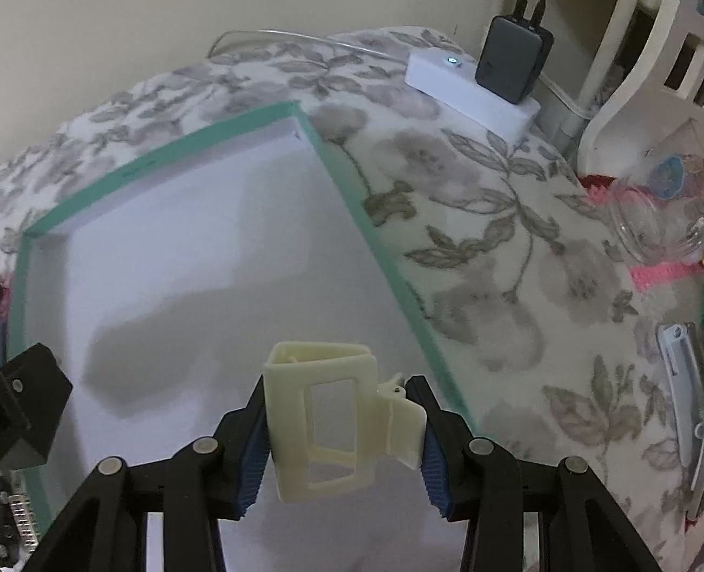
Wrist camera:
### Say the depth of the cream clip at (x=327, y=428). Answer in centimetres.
14.1 cm

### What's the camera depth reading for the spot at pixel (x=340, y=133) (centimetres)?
22.4 cm

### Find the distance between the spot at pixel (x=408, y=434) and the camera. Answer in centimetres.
9.3 cm

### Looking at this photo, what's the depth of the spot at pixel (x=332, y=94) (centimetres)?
24.6 cm

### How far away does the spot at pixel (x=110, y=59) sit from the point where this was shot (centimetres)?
25.1 cm

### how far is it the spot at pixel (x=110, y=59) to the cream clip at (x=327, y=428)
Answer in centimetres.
45.5 cm

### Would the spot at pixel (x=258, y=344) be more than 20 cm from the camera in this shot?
nope

